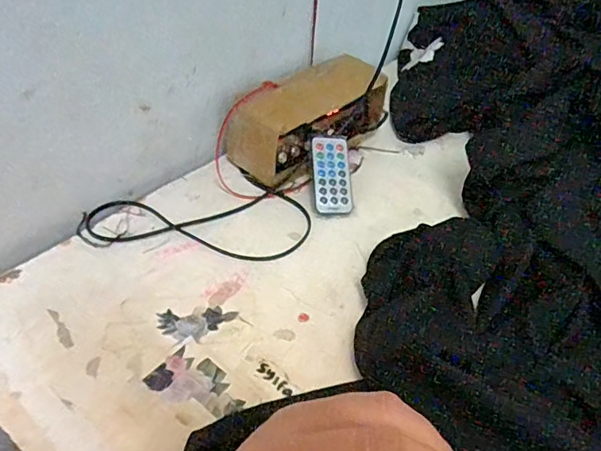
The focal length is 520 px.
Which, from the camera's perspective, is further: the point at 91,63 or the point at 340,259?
the point at 340,259

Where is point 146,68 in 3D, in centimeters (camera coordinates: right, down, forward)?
(-13.6, -13.9, 47.2)

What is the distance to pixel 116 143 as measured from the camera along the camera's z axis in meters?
0.483

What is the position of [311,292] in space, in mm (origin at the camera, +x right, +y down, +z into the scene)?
(10, 60, 462)

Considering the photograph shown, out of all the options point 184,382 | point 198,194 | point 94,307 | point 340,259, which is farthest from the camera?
point 198,194

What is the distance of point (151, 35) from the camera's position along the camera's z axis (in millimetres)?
461

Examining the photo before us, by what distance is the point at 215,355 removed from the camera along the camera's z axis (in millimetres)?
414

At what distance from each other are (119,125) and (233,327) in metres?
0.208

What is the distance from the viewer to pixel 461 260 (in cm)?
47.3

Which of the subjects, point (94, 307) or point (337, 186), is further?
point (337, 186)

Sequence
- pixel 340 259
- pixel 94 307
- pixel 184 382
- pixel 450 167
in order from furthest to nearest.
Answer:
pixel 450 167 > pixel 340 259 > pixel 94 307 > pixel 184 382

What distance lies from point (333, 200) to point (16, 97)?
0.285 meters

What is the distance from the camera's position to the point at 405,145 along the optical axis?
0.626 meters

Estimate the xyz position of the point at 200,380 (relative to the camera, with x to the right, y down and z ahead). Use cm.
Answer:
(-7.5, 11.7, 39.7)

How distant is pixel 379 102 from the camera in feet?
1.983

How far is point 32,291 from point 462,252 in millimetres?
373

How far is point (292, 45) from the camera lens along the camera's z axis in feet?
1.932

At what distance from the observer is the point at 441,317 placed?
452 millimetres

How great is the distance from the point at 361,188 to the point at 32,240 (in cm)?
31.9

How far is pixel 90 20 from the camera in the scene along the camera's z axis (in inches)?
16.49

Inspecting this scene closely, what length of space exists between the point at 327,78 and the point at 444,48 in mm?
233

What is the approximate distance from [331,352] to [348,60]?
341 mm

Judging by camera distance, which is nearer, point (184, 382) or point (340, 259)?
point (184, 382)
